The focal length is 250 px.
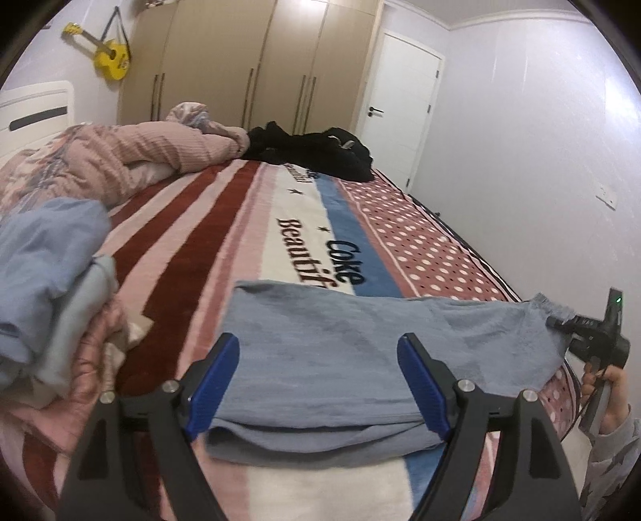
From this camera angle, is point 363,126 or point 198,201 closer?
point 198,201

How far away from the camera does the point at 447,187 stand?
2.158 metres

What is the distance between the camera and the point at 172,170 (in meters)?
0.699

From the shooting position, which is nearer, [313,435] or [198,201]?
[313,435]

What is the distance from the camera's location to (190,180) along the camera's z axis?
2.263ft

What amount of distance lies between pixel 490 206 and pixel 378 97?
5.314ft

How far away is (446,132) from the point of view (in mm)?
2068

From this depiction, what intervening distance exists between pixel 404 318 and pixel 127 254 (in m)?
0.454

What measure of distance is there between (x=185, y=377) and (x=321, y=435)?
136 millimetres

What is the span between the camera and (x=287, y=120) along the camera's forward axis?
5.567ft

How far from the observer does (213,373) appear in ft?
0.266

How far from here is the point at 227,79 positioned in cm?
137.3

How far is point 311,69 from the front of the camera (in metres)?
1.458

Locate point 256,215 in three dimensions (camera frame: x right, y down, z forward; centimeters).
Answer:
(-13.8, -12.1, 52.6)

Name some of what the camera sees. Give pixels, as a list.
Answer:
- sleeve (613, 477)

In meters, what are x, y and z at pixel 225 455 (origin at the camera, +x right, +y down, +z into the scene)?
(-0.074, 0.147, 0.143)

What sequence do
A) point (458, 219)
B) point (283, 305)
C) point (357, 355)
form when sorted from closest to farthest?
point (357, 355) < point (283, 305) < point (458, 219)

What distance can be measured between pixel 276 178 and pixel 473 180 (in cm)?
191.0
